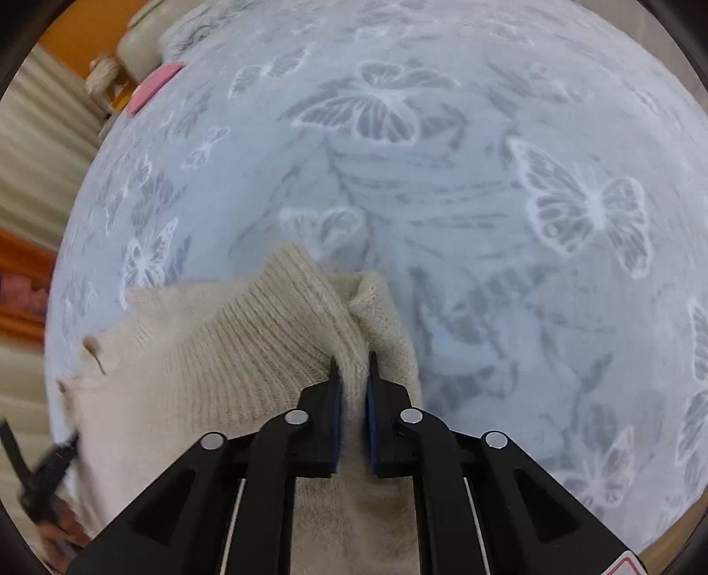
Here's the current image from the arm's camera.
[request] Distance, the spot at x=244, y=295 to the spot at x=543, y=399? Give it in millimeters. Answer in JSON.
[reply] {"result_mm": 169}
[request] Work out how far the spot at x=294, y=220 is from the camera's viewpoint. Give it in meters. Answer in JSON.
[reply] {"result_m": 0.16}
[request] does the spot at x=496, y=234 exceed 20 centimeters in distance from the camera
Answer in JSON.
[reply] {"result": false}
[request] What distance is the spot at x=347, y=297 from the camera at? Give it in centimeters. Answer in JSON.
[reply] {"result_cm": 14}
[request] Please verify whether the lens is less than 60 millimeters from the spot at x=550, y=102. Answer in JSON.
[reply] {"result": false}
